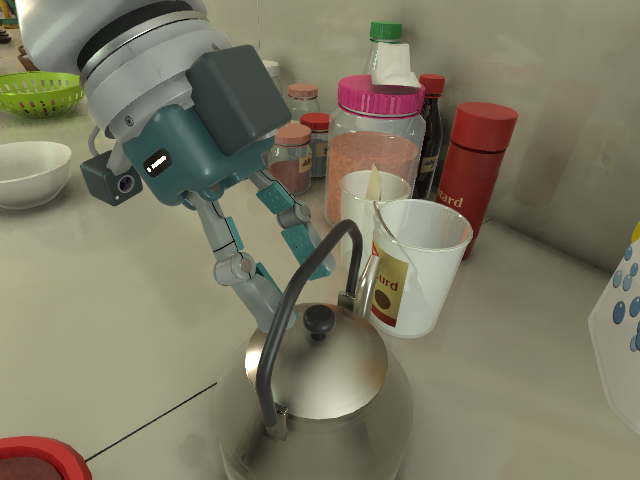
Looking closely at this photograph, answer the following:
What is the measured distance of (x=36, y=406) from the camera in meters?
0.287

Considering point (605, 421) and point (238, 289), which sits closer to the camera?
point (238, 289)

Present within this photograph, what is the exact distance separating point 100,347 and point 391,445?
260 millimetres

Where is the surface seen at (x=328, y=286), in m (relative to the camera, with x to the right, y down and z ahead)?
(0.009, 0.050, 0.411)

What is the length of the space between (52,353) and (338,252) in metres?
0.295

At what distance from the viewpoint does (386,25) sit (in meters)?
0.501

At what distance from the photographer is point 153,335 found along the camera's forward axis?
1.136 ft

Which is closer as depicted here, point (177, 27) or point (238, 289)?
point (177, 27)

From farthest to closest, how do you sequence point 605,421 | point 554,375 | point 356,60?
point 356,60, point 554,375, point 605,421

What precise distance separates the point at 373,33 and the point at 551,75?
0.226 m

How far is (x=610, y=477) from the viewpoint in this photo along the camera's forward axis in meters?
0.263

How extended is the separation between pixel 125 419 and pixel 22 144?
0.479 meters

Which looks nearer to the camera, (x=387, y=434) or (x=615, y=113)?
(x=387, y=434)

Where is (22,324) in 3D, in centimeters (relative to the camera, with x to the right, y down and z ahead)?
(-27.1, 7.7, 35.0)

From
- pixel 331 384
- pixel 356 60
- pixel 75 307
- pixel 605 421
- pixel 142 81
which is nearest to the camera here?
pixel 142 81

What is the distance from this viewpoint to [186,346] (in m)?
0.338

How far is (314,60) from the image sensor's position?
0.704 m

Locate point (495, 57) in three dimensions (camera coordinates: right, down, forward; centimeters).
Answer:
(21.1, -22.0, 46.3)

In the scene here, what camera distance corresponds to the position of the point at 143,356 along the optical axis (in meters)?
0.327

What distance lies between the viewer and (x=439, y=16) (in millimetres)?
498

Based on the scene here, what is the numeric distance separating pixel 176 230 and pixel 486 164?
1.204 feet

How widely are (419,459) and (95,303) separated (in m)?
0.321

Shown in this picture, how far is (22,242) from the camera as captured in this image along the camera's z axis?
1.479 feet
